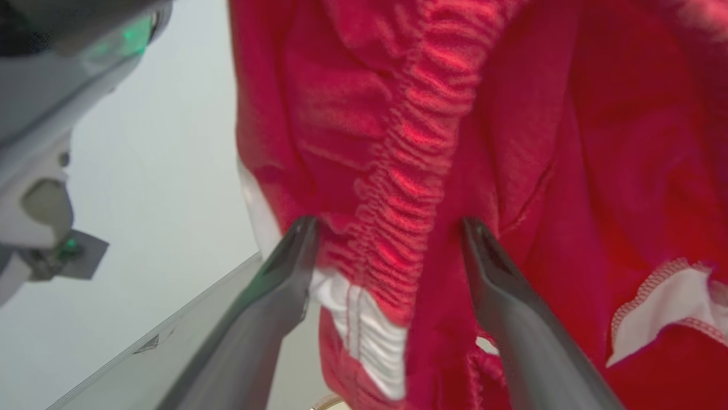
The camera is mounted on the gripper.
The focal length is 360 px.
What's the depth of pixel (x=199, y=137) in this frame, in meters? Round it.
0.65
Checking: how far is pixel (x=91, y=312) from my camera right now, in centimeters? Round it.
58
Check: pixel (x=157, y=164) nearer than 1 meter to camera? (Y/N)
Y.
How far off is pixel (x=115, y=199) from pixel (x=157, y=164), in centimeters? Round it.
8
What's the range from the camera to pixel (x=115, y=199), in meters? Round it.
0.56
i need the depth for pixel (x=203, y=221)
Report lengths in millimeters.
701
